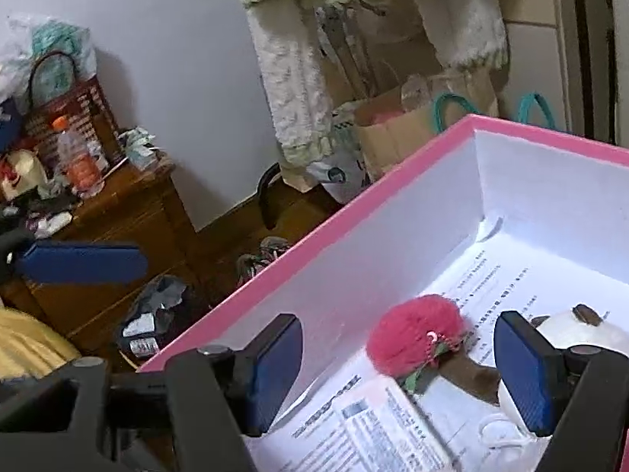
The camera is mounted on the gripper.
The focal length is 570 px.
I'd like to know the width of the red pompom. Tell me briefly.
Something like 4.0 cm.
The red pompom — how long is it? Tell me briefly.
Roughly 6.2 cm at its longest.
